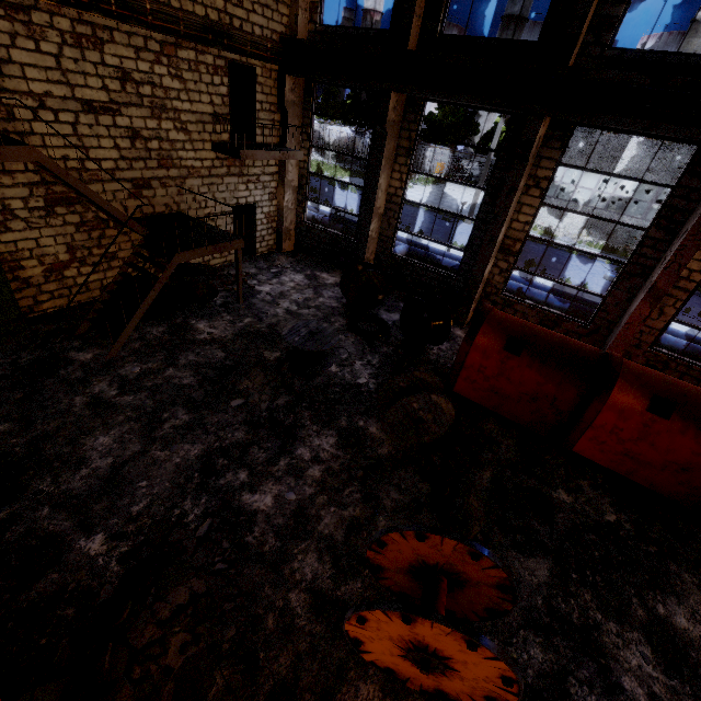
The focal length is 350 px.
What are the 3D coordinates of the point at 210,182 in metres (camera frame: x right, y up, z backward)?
(-4.83, 5.82, -12.13)

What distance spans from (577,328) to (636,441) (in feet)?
16.1

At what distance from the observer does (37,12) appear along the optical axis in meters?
7.29

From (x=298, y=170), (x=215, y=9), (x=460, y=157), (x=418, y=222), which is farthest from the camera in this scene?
(x=460, y=157)

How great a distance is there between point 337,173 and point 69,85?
33.2 meters

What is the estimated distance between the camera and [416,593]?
5.03m

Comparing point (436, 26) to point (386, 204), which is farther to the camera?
point (386, 204)

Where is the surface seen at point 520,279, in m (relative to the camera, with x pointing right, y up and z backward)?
(7.61, 3.16, -15.66)

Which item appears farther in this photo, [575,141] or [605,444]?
[575,141]

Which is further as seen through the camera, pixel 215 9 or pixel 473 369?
pixel 215 9

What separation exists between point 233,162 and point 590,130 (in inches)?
1119

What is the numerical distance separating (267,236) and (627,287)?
13230mm

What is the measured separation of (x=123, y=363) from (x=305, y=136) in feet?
36.2

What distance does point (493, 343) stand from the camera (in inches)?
335

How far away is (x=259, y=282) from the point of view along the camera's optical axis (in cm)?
1330

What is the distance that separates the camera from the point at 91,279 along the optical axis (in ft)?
33.8

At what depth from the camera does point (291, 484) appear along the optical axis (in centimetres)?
650

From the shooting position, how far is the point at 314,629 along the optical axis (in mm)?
4812

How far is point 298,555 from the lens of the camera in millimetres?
5559

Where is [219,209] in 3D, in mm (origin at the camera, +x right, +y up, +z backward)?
(-4811, 5173, -12883)

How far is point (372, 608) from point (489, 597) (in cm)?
179

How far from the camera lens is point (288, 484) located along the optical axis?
256 inches

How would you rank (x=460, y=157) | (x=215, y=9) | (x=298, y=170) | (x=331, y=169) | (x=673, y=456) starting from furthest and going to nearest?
(x=460, y=157), (x=331, y=169), (x=298, y=170), (x=215, y=9), (x=673, y=456)
